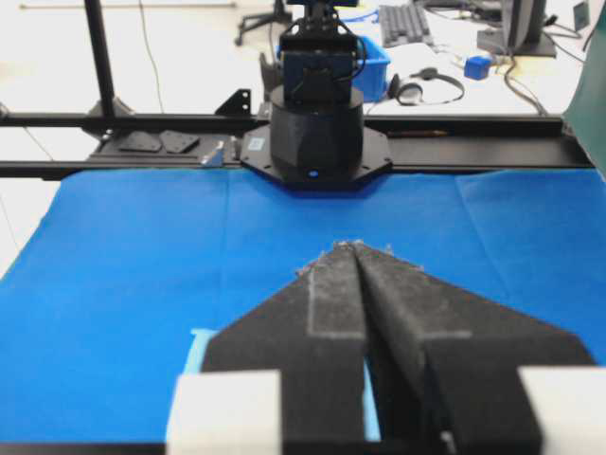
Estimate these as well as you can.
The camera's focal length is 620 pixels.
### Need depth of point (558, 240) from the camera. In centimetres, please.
68.5 centimetres

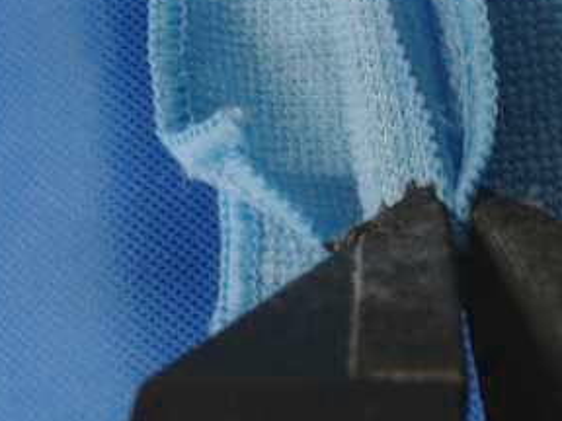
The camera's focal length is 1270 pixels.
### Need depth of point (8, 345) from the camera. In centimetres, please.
19.6 centimetres

